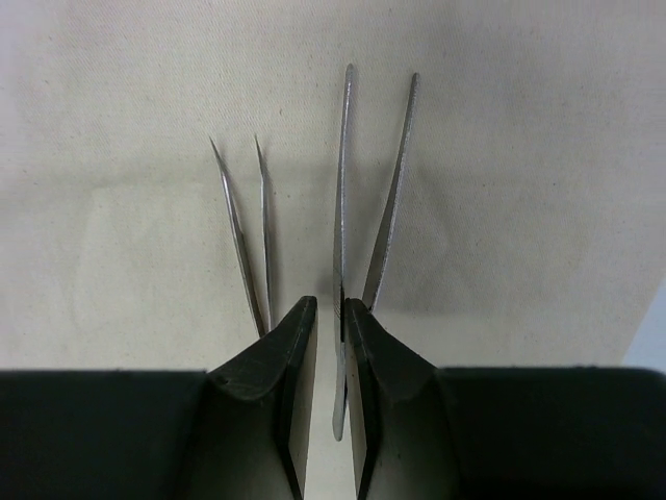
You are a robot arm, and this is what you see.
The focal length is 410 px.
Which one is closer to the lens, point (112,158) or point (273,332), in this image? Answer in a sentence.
Looking at point (112,158) and point (273,332), what sits nearer the lens is point (273,332).
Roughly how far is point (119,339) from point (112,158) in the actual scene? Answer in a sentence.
The vector from point (119,339) to point (112,158) has a length of 7.8cm.
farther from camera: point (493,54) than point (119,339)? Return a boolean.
false
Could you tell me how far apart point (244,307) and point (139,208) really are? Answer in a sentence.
In the real scene, point (244,307) and point (139,208) are separated by 5.4cm, point to point.
